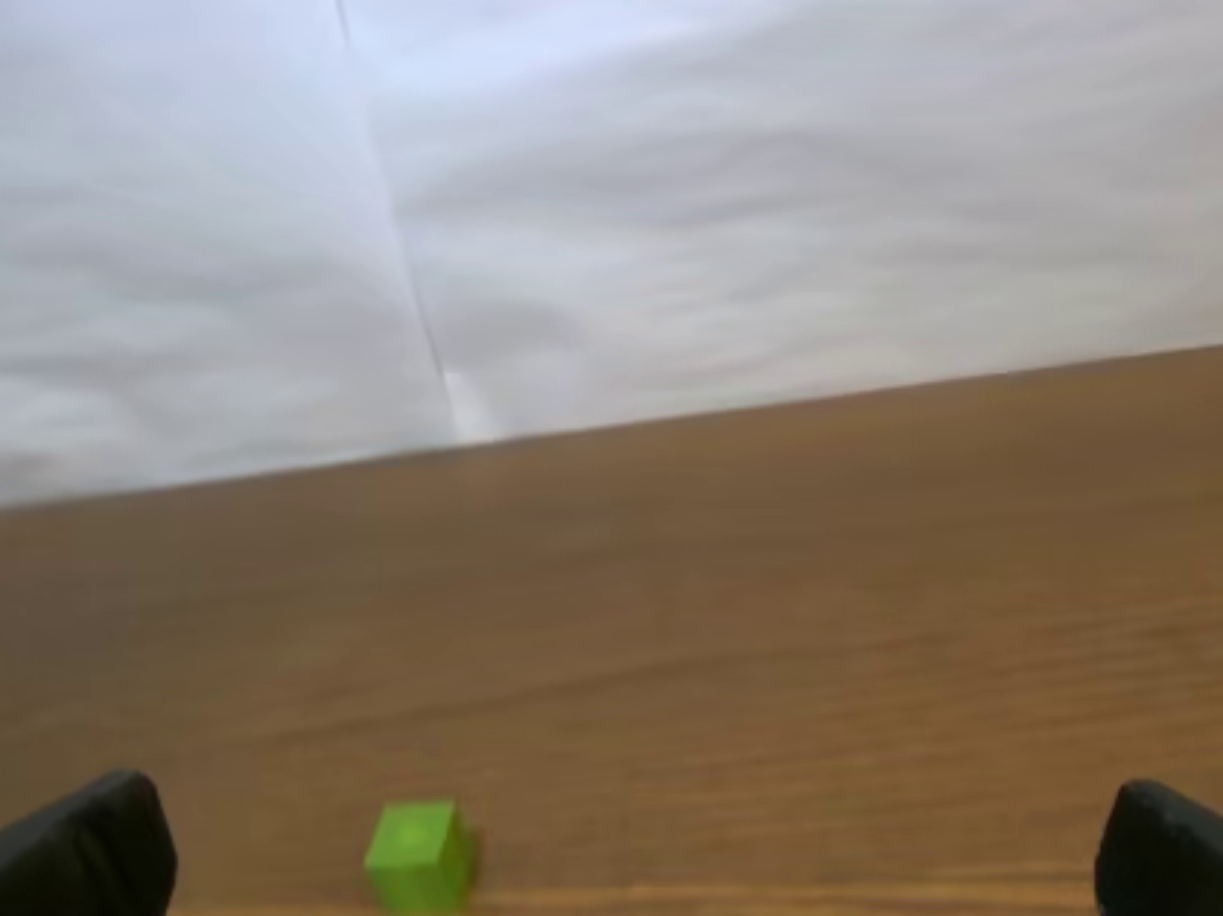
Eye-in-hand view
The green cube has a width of 1.4 inches.
